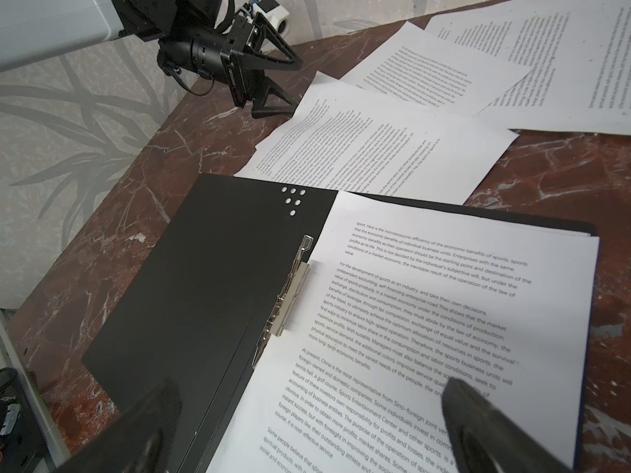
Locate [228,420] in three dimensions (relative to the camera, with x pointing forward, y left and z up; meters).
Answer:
(0.237, 0.078, -0.156)

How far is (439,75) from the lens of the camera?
0.35 m

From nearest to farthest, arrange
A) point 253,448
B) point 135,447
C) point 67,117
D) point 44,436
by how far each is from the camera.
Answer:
point 135,447
point 253,448
point 44,436
point 67,117

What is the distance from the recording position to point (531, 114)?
0.887ft

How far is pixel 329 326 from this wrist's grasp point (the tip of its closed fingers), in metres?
0.15

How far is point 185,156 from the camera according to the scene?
51.7 cm

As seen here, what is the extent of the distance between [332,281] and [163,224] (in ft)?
1.06

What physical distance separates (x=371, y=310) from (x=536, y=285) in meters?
0.12

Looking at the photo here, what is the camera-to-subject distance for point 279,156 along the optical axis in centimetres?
39.4

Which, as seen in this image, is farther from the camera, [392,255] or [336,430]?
[392,255]

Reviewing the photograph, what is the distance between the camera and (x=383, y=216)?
27.6 centimetres

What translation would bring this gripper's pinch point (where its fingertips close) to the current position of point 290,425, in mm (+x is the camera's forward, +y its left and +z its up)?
(121, 17, -92)

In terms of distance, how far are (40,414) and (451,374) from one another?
48.3cm

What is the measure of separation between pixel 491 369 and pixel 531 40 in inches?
13.74

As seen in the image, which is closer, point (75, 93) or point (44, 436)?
point (44, 436)

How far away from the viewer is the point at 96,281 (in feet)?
1.41

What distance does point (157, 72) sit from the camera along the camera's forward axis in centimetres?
68.8

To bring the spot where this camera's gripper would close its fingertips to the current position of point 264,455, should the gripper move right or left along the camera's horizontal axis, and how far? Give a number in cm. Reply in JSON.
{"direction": "left", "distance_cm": 3.7}

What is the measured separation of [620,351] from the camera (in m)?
0.17

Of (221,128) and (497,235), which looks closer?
(497,235)

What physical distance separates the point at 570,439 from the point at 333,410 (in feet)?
0.48

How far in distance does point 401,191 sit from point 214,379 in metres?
0.26

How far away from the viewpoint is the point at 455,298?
216 millimetres

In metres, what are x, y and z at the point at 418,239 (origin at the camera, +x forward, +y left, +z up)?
(0.252, -0.096, -0.003)

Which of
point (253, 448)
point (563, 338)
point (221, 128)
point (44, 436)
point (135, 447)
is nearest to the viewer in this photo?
point (135, 447)

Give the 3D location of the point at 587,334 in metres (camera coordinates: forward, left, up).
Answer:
(0.179, -0.178, -0.060)

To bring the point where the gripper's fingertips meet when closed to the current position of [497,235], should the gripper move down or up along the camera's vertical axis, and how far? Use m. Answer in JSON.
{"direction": "up", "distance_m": 0.052}
